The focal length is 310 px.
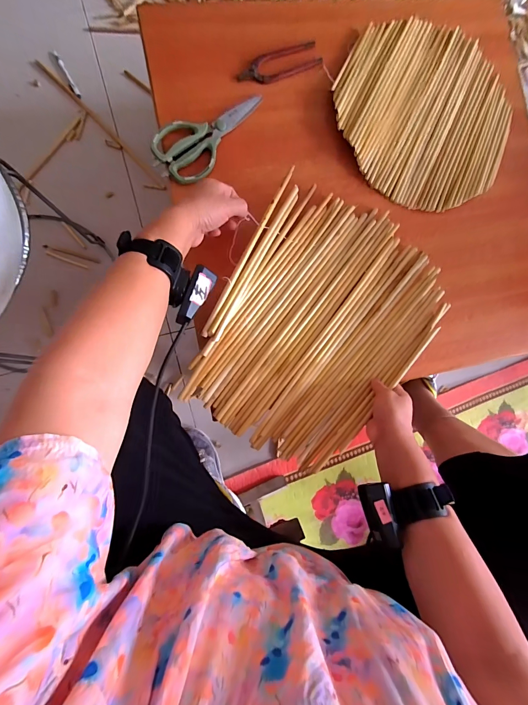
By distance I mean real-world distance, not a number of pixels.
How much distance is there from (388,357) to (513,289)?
30.7 centimetres

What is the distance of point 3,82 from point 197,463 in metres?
0.960

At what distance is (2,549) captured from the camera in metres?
0.143

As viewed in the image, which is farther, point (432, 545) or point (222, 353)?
point (222, 353)

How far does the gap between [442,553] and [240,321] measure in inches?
15.18

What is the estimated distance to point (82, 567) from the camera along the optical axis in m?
0.173

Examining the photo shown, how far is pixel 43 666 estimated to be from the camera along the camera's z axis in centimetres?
13.4

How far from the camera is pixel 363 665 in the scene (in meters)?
0.210

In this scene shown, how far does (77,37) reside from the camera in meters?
0.749

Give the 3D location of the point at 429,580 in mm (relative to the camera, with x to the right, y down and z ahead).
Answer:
(173, 238, 322)

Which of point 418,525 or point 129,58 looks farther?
point 129,58

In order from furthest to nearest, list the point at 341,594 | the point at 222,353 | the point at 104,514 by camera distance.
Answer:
the point at 222,353 > the point at 341,594 > the point at 104,514

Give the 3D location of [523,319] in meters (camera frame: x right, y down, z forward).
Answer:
(0.492, -0.062, 0.584)

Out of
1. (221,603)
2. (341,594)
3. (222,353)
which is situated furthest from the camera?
(222,353)

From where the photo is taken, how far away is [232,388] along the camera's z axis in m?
0.495

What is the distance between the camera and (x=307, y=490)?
0.740 metres

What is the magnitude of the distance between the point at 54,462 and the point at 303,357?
38.0 centimetres

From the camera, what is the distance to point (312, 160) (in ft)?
1.741

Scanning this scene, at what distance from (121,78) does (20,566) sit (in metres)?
1.008

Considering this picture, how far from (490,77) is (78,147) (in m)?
0.881

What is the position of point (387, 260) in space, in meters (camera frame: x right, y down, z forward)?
(0.214, -0.159, 0.536)

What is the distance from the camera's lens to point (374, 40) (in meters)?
0.559
